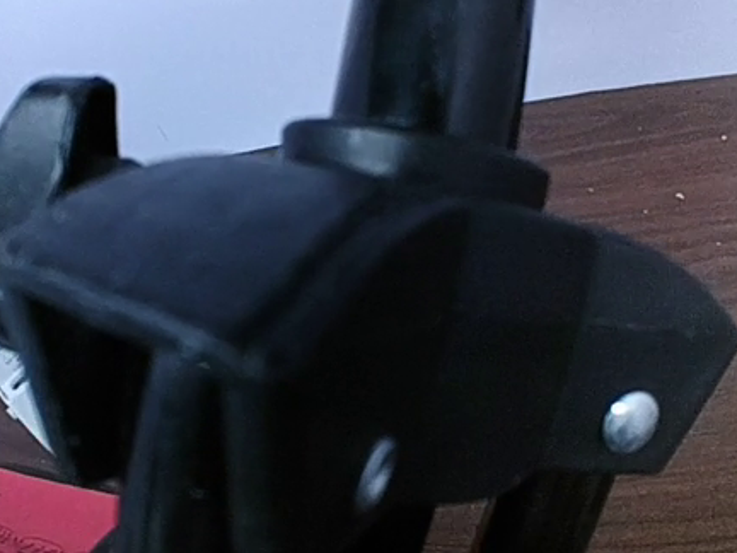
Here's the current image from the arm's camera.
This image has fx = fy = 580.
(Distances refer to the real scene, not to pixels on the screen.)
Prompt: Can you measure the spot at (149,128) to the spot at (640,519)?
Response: 60.9 cm.

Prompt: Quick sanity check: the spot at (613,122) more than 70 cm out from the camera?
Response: No.

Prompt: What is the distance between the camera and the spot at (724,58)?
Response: 45.0 cm.

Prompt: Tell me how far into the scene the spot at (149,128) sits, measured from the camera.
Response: 61.8 cm.

